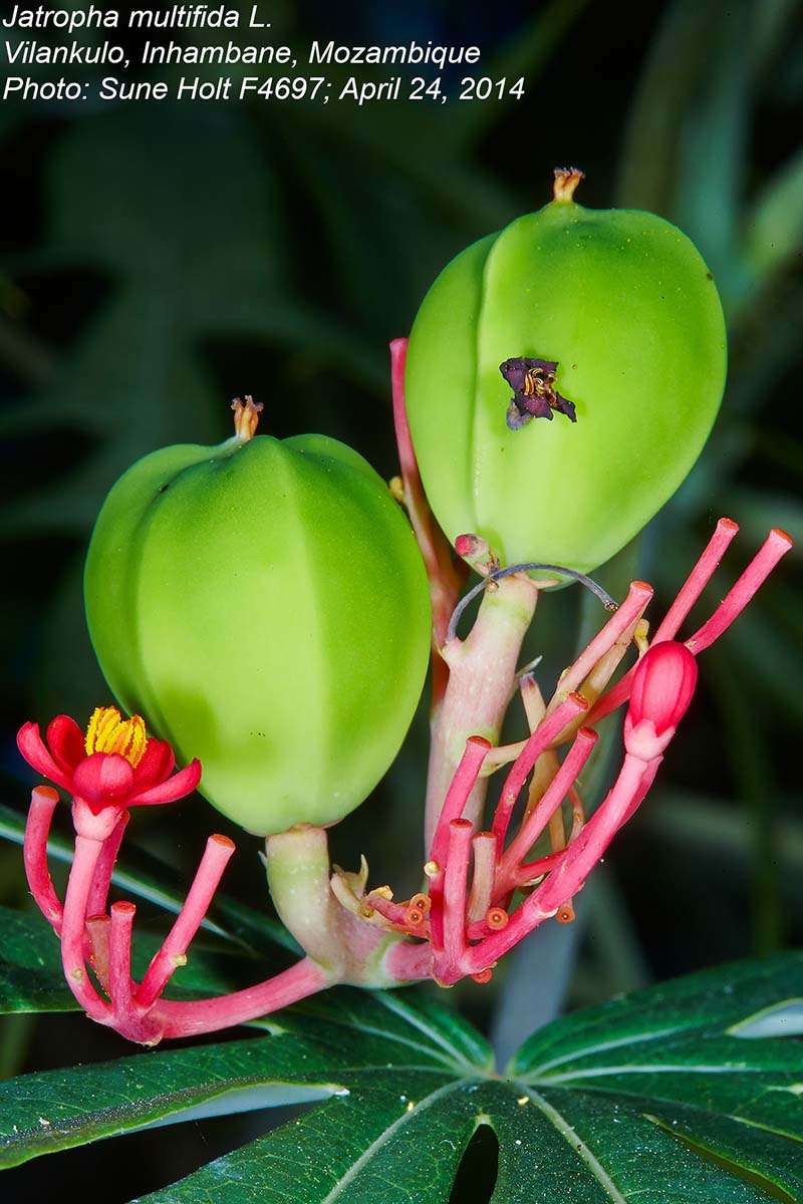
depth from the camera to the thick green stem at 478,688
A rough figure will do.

About 17 cm.

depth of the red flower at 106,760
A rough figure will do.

About 15 cm.

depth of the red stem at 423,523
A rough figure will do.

About 17 cm.

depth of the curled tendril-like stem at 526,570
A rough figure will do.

About 17 cm.

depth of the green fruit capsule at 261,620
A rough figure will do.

About 16 cm.

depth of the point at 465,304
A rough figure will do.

About 17 cm.

